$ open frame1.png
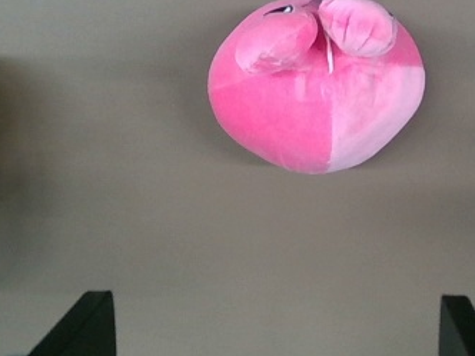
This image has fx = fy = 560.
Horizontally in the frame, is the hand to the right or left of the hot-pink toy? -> left
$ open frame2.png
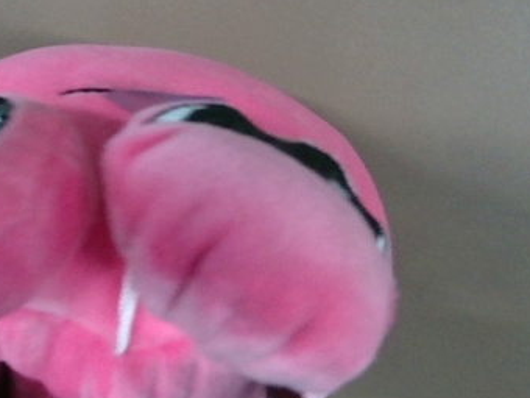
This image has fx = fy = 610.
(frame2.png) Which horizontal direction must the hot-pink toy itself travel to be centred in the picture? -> right
